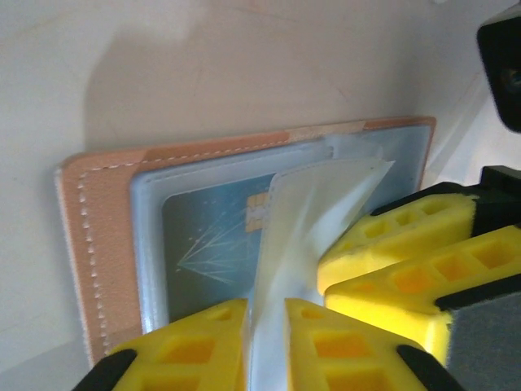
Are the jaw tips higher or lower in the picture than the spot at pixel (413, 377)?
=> Higher.
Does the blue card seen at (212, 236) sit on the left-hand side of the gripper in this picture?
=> Yep.
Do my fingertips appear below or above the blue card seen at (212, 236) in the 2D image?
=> Below.
